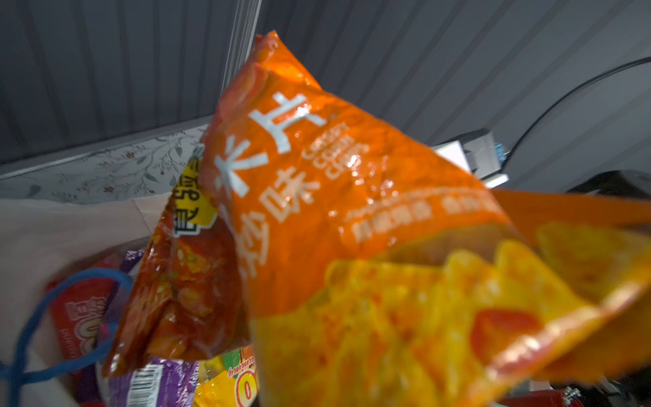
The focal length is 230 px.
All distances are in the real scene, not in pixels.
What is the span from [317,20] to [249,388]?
599 mm

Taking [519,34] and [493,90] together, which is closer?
[519,34]

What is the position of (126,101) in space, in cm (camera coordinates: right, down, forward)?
(-42.6, -20.3, 48.5)

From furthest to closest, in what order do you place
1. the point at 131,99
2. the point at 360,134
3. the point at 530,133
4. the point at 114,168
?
the point at 131,99
the point at 114,168
the point at 530,133
the point at 360,134

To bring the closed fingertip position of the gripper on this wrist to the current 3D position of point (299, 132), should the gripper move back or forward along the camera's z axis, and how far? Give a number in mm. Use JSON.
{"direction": "back", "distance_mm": 31}

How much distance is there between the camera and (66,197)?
15.55 inches

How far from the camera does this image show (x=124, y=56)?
0.430m

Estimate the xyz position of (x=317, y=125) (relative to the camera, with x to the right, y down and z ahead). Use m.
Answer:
(-0.002, -0.020, 0.064)

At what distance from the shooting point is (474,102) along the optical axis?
16.44 inches

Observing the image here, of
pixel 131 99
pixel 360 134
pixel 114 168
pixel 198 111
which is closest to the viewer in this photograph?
pixel 360 134

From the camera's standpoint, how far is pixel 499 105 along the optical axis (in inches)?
15.84

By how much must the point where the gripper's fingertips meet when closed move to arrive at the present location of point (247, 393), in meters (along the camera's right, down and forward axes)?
(-0.071, 0.113, 0.116)

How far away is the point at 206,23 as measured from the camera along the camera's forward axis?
0.507 metres

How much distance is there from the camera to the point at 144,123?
55.4cm

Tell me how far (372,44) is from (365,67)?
40mm

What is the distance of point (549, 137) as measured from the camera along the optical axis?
15.31 inches

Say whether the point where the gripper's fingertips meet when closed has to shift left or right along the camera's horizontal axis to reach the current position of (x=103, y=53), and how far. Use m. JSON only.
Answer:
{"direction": "left", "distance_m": 0.391}

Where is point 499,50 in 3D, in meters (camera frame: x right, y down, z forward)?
(0.285, -0.235, 0.372)

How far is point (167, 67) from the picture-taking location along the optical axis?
1.657ft

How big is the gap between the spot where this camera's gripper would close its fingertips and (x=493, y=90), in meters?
0.483

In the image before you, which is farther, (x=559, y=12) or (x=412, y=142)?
(x=559, y=12)

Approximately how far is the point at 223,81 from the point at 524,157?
74.4cm

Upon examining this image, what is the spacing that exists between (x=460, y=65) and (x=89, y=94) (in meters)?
0.684

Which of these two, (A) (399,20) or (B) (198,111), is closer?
(A) (399,20)

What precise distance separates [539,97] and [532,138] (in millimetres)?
63

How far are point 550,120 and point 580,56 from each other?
85 millimetres

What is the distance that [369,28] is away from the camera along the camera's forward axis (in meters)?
0.448
